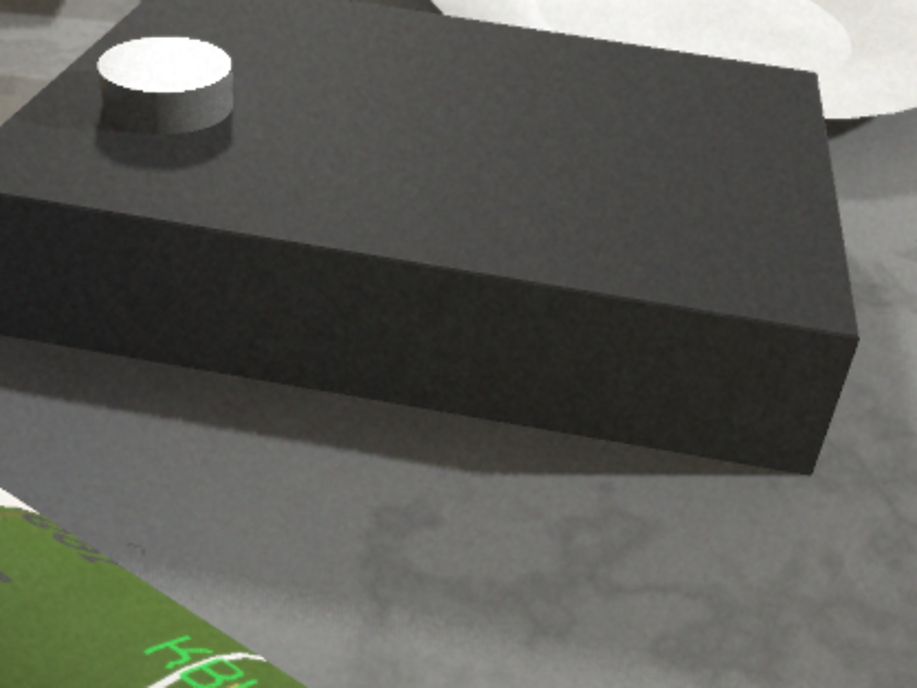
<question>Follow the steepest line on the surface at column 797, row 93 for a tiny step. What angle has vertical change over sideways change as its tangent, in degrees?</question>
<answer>0</answer>
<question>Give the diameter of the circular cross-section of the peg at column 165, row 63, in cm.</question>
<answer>3</answer>
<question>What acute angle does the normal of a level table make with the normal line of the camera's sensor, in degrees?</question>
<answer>52</answer>
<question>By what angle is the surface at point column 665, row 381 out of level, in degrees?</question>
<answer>90</answer>
